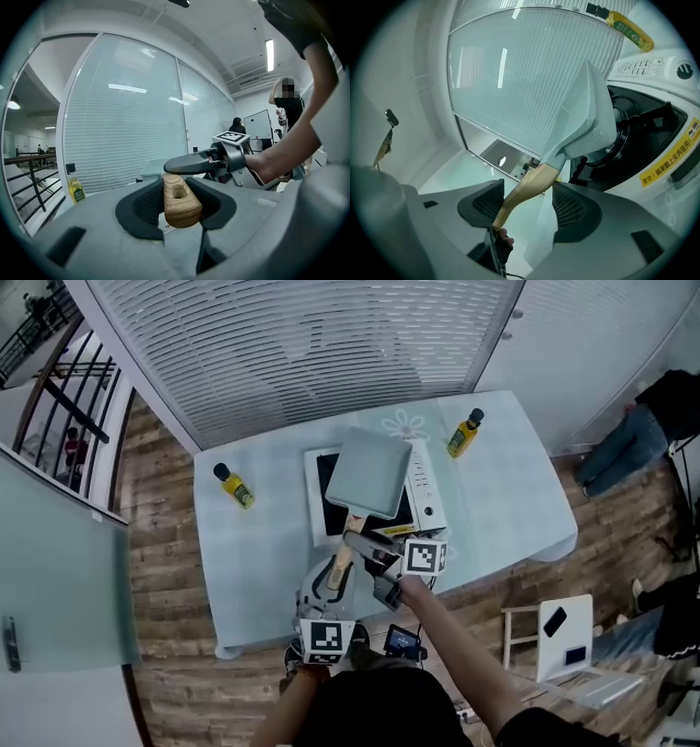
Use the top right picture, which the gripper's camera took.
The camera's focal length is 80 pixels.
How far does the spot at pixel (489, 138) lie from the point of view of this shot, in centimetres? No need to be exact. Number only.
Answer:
194
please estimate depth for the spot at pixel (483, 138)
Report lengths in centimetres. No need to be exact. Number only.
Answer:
188
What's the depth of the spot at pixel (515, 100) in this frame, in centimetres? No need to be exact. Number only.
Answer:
54
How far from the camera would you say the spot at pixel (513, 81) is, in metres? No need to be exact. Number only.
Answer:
0.47
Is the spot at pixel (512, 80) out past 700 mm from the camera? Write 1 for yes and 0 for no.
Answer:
0
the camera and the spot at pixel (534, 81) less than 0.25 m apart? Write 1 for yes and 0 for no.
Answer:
0
